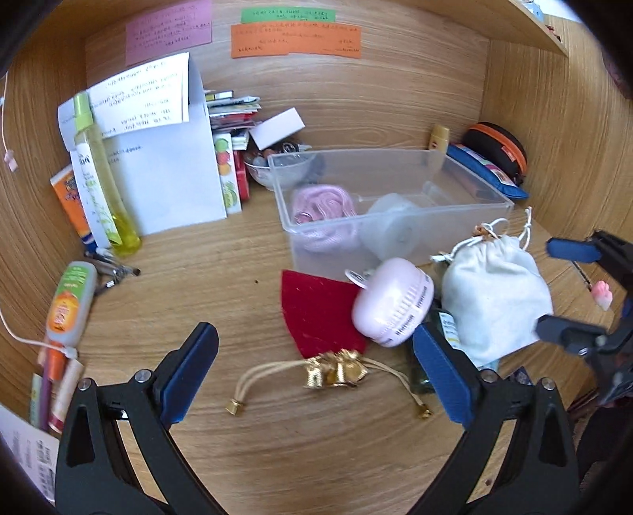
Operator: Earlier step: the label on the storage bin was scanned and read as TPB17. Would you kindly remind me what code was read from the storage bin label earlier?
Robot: The code read from the storage bin label was TPB17.
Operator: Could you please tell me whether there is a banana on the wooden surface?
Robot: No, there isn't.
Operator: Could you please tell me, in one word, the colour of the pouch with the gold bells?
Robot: Red
Operator: depth from camera for the red pouch located at (316, 309)
Reply in plain English.
Robot: From the viewpoint of this photo, the red pouch located at (316, 309) is 167mm away.
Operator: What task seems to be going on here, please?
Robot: The gripper seems to be picking up or sorting small items on a wooden shelf.
Operator: At what distance from the camera does the spot located at (391, 303) appear? Reply in plain English.
Robot: The estimated depth of the spot located at (391, 303) from the camera is 140mm.
Operator: The spot located at (391, 234) or the white drawstring bag located at (494, 293): which one is nearer the camera? Reply in plain English.
Robot: Measured from the camera, the closer of the spot located at (391, 234) and the white drawstring bag located at (494, 293) is the white drawstring bag.
